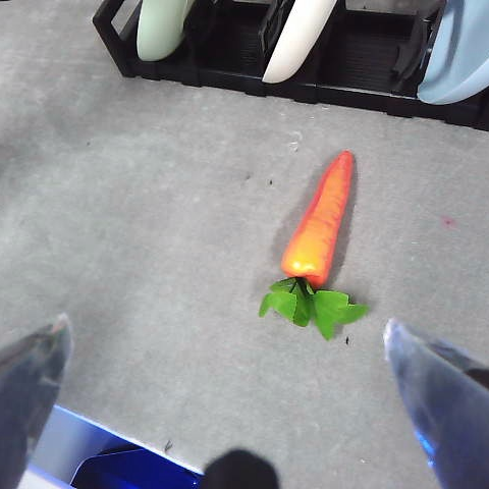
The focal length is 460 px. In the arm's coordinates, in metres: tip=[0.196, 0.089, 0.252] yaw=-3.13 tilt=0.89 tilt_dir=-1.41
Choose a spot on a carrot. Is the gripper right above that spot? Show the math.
Carrot: pixel (318, 225)
Spot straight below the gripper: (286, 432)
Offset right in the image ≈ 0.036 m
Offset up in the image ≈ 0.152 m
Image right, in the arm's axes = (cos(yaw), sin(yaw)) = (cos(-3.13), sin(-3.13)) = (-1.000, -0.012)
Image up, in the arm's axes = (-sin(yaw), cos(yaw)) = (0.012, -1.000)
Move = offset right · image right + offset up · image up = 0.036 · (-1.000, -0.012) + 0.152 · (0.012, -1.000) = (-0.034, -0.152) m
Goal = tip + move = (0.196, 0.089) + (-0.034, -0.152) = (0.162, -0.063) m
Length of the move = √((-0.034)² + (-0.152)²) = 0.156 m
Lined up (within 0.02 m)? 0.156 ≥ 0.02, so no
